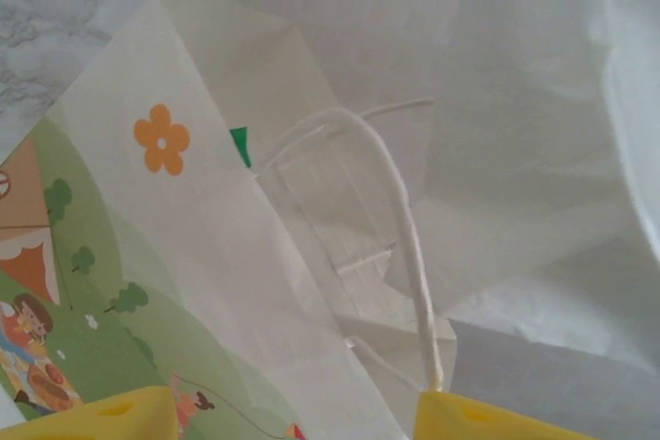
The paper bag at x=123, y=257 right of the gripper?
[1] No
[2] Yes
Answer:
1
What is the forward (approach-axis) distance from the jaw tips to the paper bag at x=123, y=257?
[1] 2.2 inches
[2] 4.2 inches
Answer:
2
